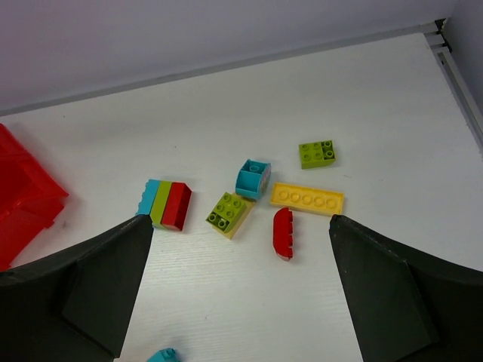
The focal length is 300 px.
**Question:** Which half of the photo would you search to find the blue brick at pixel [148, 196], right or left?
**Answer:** Left.

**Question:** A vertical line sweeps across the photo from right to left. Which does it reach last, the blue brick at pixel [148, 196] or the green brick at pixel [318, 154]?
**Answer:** The blue brick.

